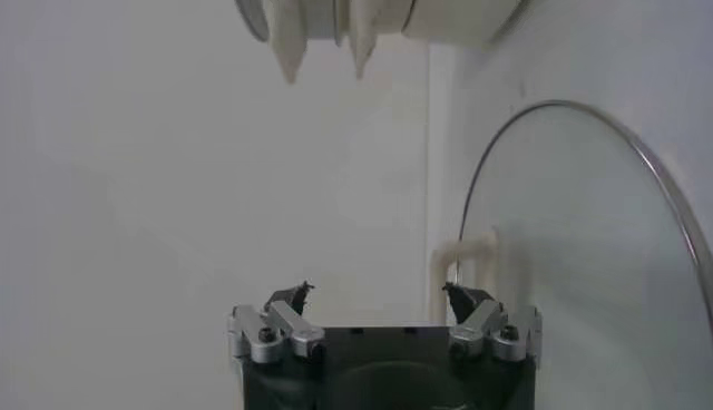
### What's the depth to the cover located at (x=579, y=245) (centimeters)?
21.3 centimeters

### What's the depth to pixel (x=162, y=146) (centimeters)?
55.7 centimeters

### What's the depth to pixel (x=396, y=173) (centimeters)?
58.2 centimeters

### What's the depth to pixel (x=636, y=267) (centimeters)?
17.1 centimeters

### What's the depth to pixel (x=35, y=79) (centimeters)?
54.0 centimeters

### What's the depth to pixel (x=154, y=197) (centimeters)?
55.5 centimeters

